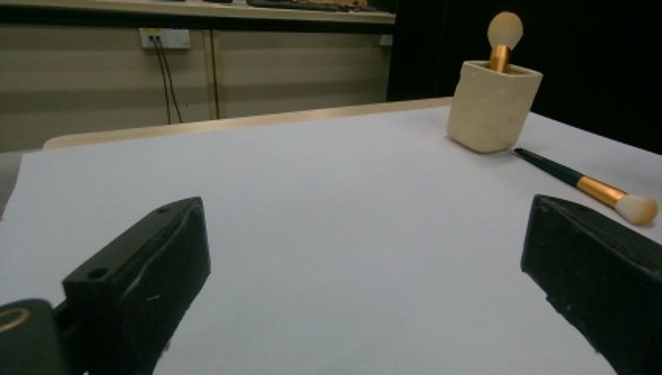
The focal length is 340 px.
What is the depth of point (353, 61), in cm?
182.4
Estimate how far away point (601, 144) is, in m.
0.546
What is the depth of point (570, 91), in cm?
96.8
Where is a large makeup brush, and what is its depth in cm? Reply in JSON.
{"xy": [506, 28], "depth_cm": 45.7}
